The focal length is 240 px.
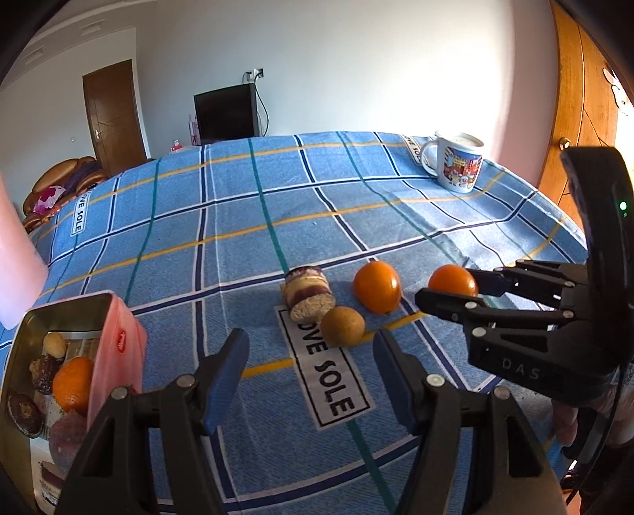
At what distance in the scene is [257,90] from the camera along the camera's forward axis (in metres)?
1.29

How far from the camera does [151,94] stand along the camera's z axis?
84.11 inches

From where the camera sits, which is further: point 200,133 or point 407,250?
point 200,133

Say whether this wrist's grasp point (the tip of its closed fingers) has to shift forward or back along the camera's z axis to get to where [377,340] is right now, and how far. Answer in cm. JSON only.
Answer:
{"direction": "back", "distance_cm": 2.2}

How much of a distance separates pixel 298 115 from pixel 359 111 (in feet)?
1.38

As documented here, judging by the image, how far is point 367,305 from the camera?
6.67 inches

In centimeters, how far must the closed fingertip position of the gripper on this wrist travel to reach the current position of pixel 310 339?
3.0

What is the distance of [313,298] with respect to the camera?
0.493 ft

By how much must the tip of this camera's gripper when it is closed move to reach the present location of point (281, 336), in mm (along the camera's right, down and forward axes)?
(-19, 10, 29)

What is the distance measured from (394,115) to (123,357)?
126.4 cm

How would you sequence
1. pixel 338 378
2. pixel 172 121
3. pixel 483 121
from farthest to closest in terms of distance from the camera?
1. pixel 172 121
2. pixel 483 121
3. pixel 338 378

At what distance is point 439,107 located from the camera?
2.554 ft

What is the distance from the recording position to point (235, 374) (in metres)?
0.10

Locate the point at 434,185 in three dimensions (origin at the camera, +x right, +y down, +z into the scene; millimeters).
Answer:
(214, -147, 361)

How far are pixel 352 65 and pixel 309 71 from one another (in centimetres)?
27.9

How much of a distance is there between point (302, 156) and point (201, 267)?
0.781 ft

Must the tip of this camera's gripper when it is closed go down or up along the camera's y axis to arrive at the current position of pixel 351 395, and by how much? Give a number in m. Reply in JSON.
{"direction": "down", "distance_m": 0.039}

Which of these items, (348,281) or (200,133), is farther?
(200,133)

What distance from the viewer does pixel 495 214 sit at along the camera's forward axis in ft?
0.98

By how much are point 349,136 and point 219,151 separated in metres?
0.22

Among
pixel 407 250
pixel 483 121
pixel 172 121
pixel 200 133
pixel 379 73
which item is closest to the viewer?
pixel 407 250

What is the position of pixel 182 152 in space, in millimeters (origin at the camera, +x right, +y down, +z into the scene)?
(-206, -191, 316)

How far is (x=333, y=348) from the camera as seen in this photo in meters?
0.15

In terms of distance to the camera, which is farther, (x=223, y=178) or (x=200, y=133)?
(x=200, y=133)

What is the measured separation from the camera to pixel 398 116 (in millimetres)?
926

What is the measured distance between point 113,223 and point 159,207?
8.2 cm

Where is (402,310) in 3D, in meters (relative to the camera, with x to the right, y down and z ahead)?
(0.071, 0.030, 0.175)
